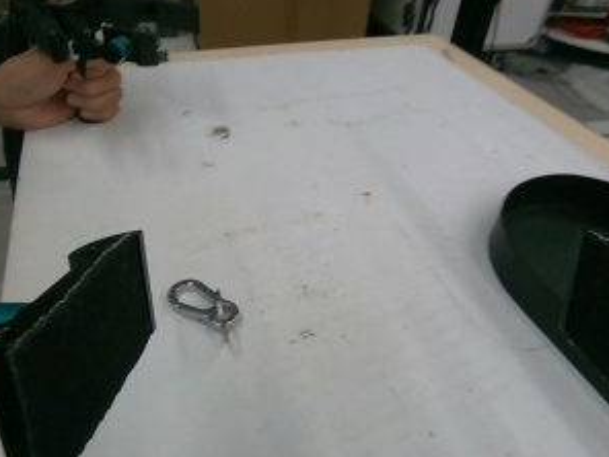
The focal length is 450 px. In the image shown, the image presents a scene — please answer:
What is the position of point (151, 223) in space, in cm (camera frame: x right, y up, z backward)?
(-11.1, 0.4, -32.3)

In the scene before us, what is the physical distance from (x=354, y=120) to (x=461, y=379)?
289 millimetres

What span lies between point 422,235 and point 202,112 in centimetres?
25.8

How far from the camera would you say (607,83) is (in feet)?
7.611

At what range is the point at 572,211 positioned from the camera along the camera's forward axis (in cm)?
35.8

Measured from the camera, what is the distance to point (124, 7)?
38.0cm

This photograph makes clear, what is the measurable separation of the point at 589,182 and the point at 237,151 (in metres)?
0.289

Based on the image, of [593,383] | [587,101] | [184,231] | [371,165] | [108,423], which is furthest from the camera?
[587,101]

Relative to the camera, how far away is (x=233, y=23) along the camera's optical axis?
5.833 ft

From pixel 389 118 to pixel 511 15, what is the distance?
224.6cm

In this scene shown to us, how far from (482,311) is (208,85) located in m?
0.376

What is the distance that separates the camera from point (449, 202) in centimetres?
35.6

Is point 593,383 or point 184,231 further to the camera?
point 184,231

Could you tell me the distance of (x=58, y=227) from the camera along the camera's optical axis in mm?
314

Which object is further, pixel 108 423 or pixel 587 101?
pixel 587 101

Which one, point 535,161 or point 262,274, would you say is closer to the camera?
point 262,274

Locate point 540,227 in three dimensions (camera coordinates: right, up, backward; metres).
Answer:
(0.181, 0.001, -0.340)

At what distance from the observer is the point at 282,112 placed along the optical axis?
462mm

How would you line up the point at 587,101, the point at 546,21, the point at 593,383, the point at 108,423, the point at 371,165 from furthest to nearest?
the point at 546,21 → the point at 587,101 → the point at 371,165 → the point at 593,383 → the point at 108,423

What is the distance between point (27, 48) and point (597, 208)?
0.495 m

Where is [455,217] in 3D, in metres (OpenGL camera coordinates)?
(0.116, 0.009, -0.343)

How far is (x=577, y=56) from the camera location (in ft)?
8.393

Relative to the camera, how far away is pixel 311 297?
0.280 meters
